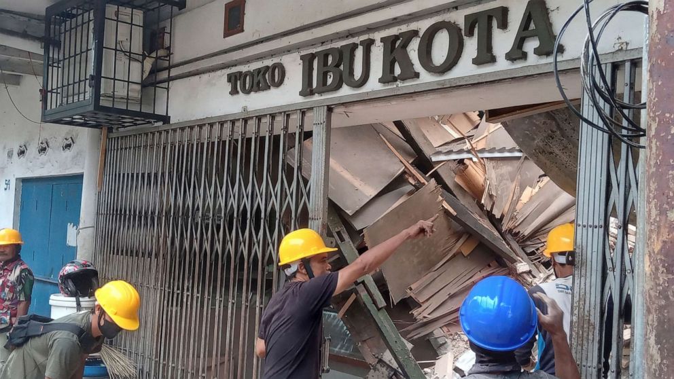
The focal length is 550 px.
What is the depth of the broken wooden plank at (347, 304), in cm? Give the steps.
Edges: (355, 293), (338, 317)
Actual size ≈ 29.6 cm
Size in the image = √((355 − 338)² + (317 − 293)²) = 29 px
Depth = focal length × actual size ÷ size in the image = 550 × 29.6 ÷ 29 = 561.4 cm
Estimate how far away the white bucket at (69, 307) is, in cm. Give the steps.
Edges: (50, 306), (95, 301)
Actual size ≈ 36.4 cm
Size in the image = √((95 − 50)² + (306 − 301)²) = 45 px
Depth = focal length × actual size ÷ size in the image = 550 × 36.4 ÷ 45 = 444.9 cm
